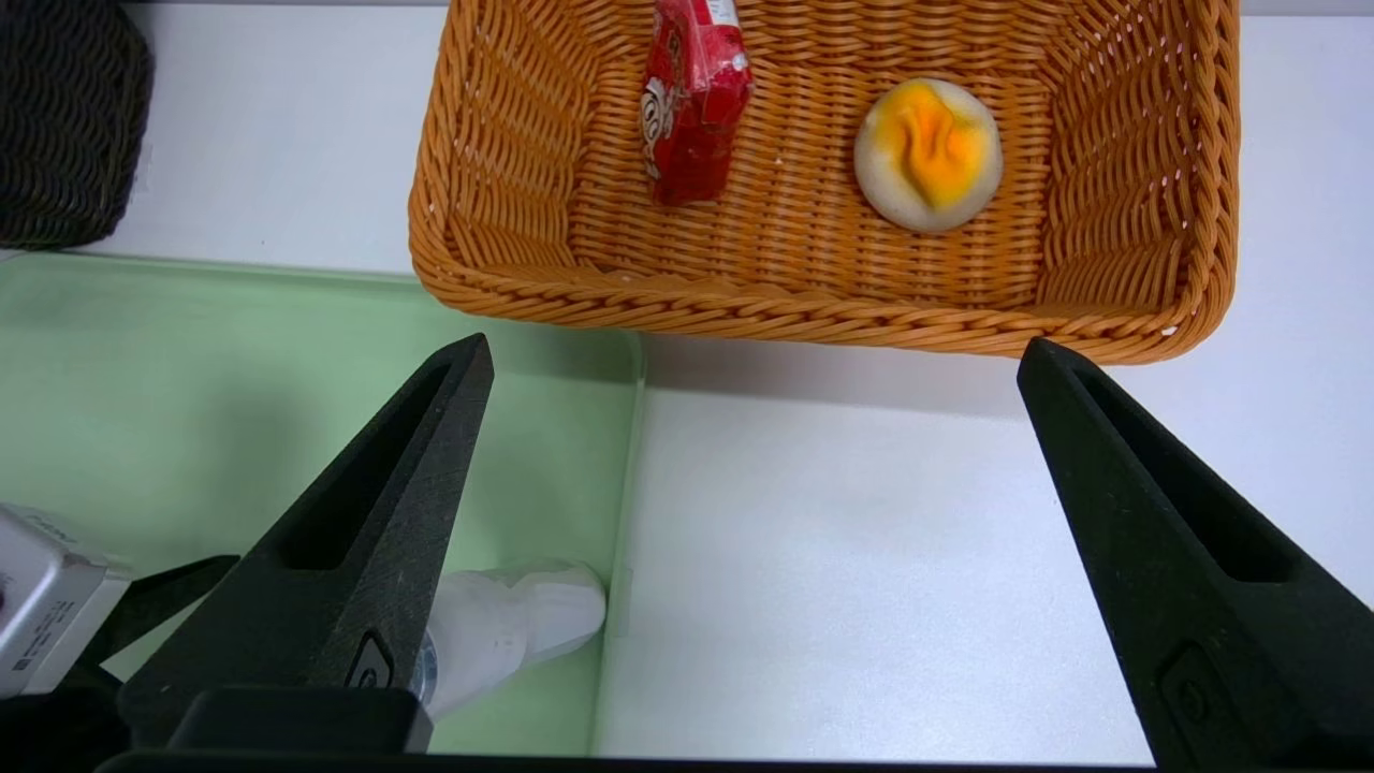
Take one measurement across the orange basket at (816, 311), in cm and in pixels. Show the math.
Real size ~ 29.6 cm
Edge pixels: (413, 182), (1239, 182)
Size in pixels = 1239 - 413 = 826 px
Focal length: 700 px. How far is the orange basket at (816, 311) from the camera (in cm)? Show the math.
Distance = focal length * real size / size in pixels = 700 * 29.6 / 826 = 25.1 cm
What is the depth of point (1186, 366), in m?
0.309
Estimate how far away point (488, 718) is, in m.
0.313
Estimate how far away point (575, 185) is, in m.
0.351
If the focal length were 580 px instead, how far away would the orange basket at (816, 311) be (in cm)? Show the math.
Distance = focal length * real size / size in pixels = 580 * 29.6 / 826 = 20.8 cm
